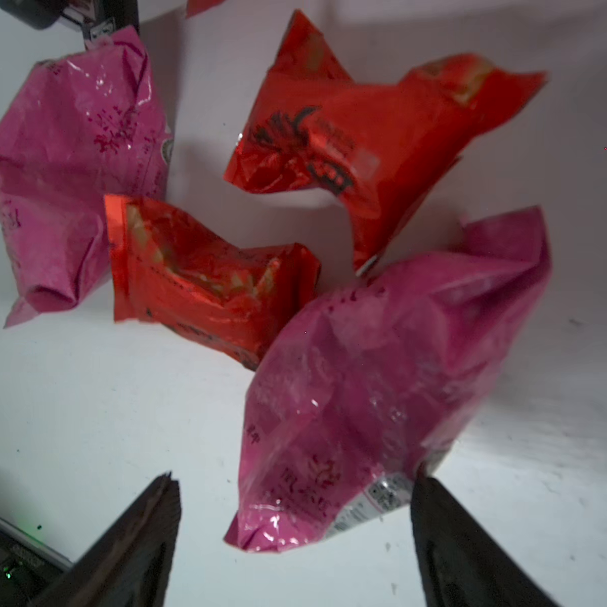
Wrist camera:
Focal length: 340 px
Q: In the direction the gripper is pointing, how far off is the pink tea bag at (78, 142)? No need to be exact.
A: 9 cm along the approach axis.
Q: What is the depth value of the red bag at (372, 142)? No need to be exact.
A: I'd estimate 9 cm.
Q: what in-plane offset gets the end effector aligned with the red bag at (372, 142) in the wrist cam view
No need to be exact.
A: Go 2 cm to the right and 8 cm up.
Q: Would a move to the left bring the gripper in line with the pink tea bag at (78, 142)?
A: yep
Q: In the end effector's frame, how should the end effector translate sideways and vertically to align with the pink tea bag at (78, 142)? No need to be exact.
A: The alignment correction needed for the pink tea bag at (78, 142) in gripper coordinates is 9 cm to the left and 8 cm up.
